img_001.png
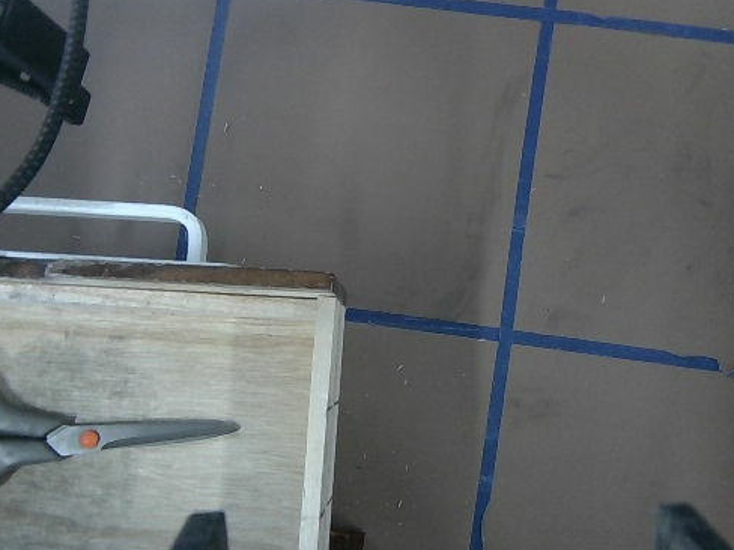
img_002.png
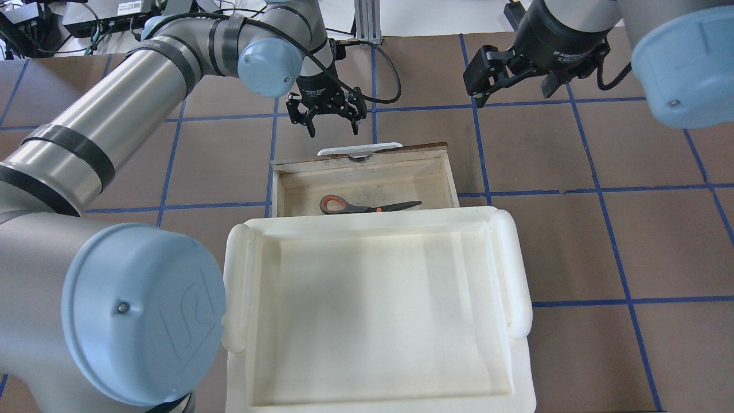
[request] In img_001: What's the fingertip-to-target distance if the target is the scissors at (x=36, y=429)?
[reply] 30.7 cm.
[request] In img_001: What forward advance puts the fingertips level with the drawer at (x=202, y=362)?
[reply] 23.5 cm.
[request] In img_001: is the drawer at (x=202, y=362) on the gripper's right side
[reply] No.
